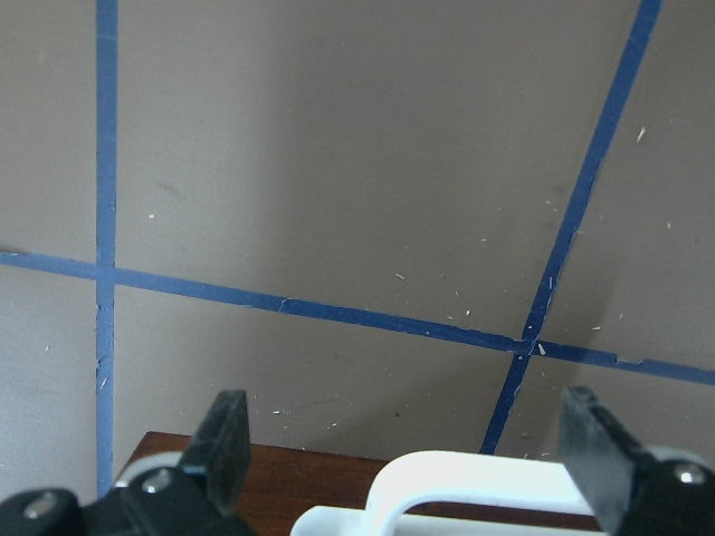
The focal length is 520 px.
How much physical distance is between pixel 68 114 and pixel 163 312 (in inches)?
4.43

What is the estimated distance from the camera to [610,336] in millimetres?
297

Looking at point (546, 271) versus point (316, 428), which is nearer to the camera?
point (546, 271)

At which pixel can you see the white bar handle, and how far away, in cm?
(469,481), 16.4 cm

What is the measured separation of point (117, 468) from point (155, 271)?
0.146m

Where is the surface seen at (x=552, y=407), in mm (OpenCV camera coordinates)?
(112, 85, 316)

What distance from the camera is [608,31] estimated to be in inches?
9.38

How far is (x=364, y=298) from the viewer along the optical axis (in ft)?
0.951

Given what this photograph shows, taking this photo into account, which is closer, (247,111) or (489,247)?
(247,111)

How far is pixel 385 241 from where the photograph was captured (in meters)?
0.277

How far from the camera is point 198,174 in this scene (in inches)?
10.45

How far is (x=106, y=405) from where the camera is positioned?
1.047ft

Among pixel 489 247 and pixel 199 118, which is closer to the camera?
pixel 199 118

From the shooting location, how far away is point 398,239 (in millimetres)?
277

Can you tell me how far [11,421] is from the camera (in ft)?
1.064

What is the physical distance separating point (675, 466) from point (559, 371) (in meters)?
0.215

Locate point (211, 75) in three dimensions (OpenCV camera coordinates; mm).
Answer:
(-74, -91, 248)

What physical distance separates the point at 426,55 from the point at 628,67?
0.095 m
